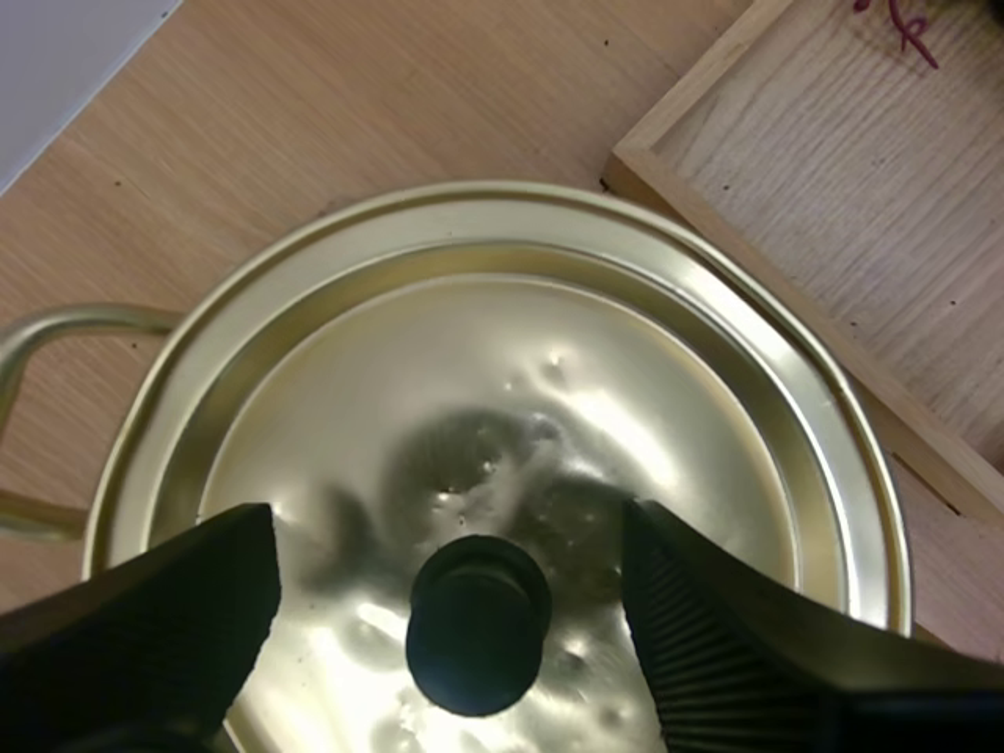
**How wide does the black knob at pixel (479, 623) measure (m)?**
Somewhere near 0.022 meters.

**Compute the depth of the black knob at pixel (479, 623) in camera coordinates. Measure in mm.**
It's 99 millimeters away.

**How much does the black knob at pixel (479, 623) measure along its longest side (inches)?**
I make the black knob at pixel (479, 623) about 1.3 inches.

